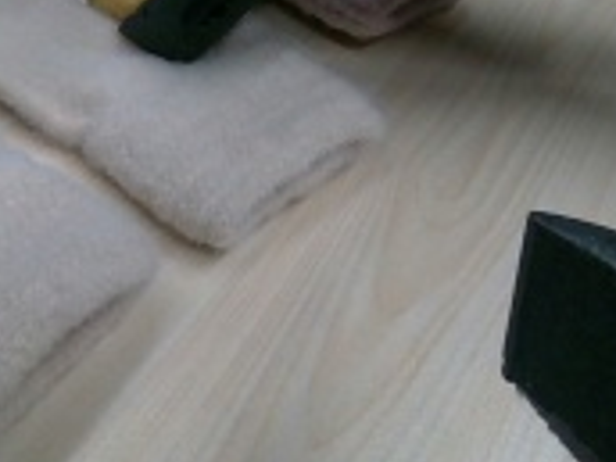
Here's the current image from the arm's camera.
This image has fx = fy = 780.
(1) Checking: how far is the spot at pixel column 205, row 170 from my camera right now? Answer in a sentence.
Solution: From the viewpoint of this photo, the spot at pixel column 205, row 170 is 198 mm away.
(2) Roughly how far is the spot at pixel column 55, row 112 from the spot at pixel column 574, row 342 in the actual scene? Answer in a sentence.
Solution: In the real scene, the spot at pixel column 55, row 112 and the spot at pixel column 574, row 342 are separated by 156 mm, point to point.
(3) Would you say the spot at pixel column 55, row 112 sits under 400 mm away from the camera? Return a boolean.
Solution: true
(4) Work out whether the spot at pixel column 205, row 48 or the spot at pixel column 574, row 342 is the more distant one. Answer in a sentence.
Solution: From the camera's viewpoint, the farther of the spot at pixel column 205, row 48 and the spot at pixel column 574, row 342 is the spot at pixel column 205, row 48.
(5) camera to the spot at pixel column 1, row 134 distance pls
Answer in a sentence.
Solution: From the viewpoint of this photo, the spot at pixel column 1, row 134 is 207 mm away.
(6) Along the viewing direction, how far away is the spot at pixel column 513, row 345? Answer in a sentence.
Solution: Measured from the camera, the spot at pixel column 513, row 345 is 103 mm away.
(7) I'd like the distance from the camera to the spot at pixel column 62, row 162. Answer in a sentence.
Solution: The camera is separated from the spot at pixel column 62, row 162 by 206 mm.
